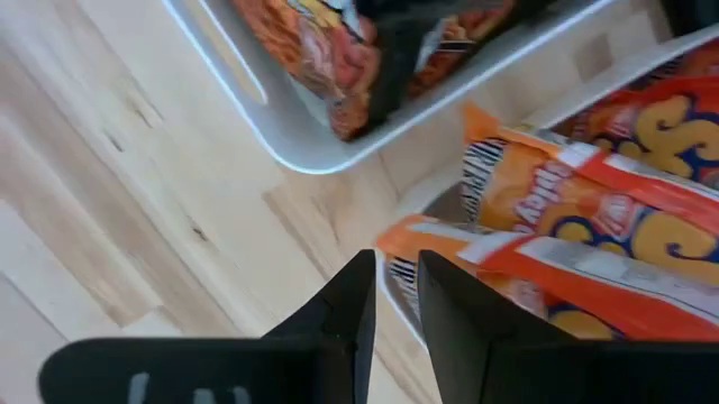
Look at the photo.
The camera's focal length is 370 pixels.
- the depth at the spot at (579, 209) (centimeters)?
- Approximately 12.2 cm
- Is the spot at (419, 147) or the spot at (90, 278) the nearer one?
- The spot at (419, 147)
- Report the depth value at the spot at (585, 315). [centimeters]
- Approximately 9.3 cm
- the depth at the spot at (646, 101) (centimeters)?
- Approximately 14.0 cm
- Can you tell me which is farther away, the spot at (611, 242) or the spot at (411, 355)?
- The spot at (411, 355)
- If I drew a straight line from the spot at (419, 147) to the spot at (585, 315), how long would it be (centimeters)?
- Approximately 14.7 cm
